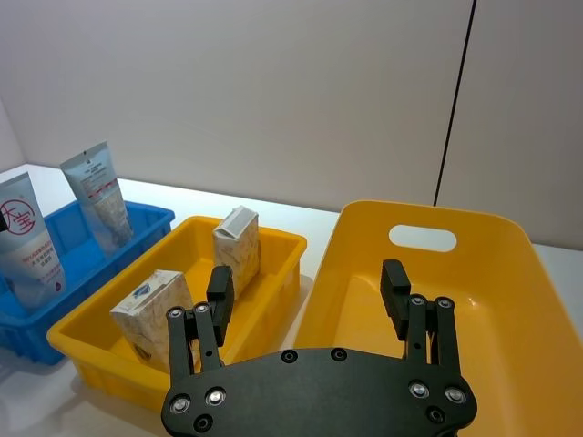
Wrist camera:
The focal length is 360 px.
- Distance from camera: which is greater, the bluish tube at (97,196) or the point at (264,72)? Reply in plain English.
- The point at (264,72) is further.
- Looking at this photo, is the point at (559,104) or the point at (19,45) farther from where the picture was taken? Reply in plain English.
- I think the point at (19,45).
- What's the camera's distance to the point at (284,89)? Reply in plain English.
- The depth is 583 mm.
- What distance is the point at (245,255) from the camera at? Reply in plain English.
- 436 mm or so.
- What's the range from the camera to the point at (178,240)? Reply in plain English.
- The camera is 480 mm from the point at (178,240).
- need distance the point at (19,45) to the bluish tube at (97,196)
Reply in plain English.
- Looks like 485 mm.
